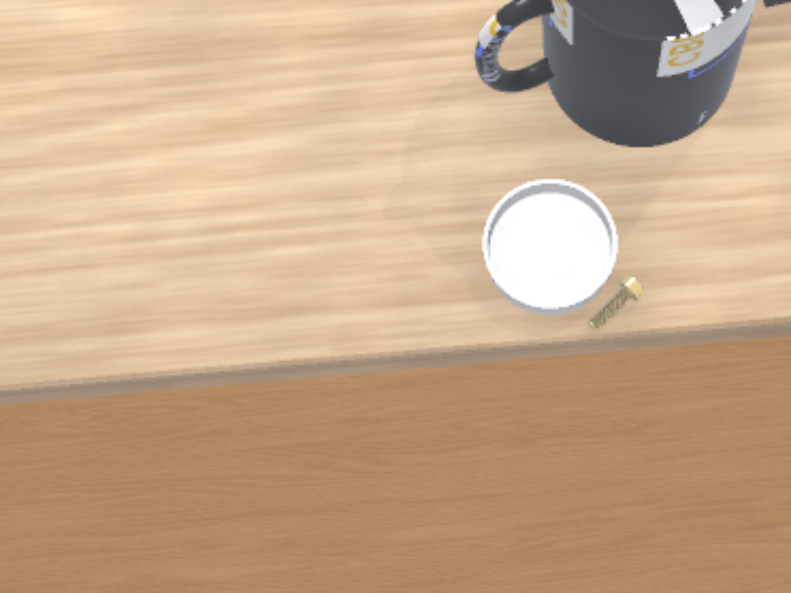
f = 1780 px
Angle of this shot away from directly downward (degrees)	17°
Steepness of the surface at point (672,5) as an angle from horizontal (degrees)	0°
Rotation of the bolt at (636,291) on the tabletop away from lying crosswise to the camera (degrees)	44°
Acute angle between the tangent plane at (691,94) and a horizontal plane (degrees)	89°
